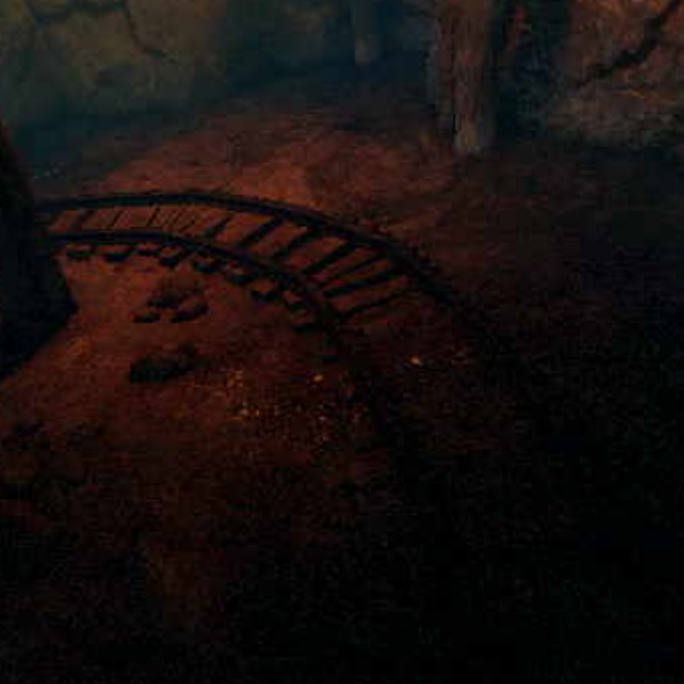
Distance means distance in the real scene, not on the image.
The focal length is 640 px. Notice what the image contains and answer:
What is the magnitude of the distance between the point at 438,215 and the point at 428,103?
2177 mm

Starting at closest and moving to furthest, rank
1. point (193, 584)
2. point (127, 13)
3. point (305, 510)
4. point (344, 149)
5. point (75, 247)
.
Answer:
point (193, 584) → point (305, 510) → point (75, 247) → point (344, 149) → point (127, 13)

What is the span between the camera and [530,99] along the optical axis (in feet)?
20.8

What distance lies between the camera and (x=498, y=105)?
259 inches

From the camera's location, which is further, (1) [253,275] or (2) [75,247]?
(2) [75,247]

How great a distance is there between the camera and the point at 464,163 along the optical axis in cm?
615

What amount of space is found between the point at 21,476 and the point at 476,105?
15.9 ft

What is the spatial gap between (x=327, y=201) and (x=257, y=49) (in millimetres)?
4059

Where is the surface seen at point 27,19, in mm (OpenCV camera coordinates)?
(-4054, -4137, 7944)

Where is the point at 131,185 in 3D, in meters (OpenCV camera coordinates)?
(-2.19, -1.61, 6.47)

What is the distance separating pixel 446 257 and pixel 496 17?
2143mm

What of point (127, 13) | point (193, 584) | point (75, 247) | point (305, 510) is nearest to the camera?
point (193, 584)

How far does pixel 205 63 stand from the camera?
827cm

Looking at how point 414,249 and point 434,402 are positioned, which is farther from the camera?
point 414,249

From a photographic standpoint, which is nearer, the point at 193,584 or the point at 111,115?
the point at 193,584

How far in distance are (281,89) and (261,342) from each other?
206 inches

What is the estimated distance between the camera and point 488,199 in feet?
18.4

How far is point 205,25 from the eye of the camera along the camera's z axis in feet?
26.7

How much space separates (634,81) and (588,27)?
2.12ft

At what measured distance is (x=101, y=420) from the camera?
360 cm

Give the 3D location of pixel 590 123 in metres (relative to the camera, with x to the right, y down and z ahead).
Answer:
(1.98, -1.78, 5.94)

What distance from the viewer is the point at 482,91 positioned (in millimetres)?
5937

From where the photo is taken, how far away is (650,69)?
209 inches
